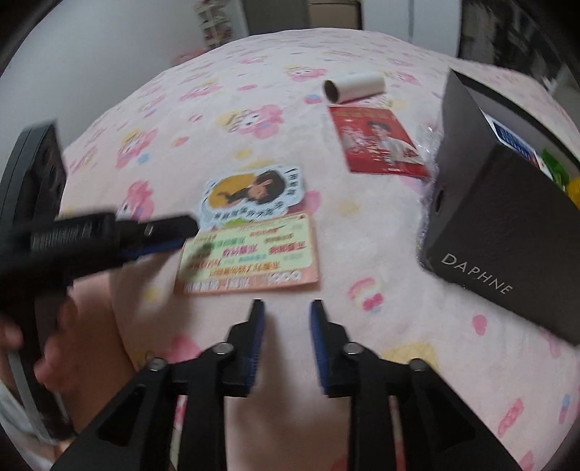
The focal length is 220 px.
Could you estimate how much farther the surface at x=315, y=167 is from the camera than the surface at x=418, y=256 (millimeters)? 46 millimeters
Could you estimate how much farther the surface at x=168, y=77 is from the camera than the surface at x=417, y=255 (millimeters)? 397 millimeters
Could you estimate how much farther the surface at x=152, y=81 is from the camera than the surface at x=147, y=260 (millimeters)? 428 millimeters
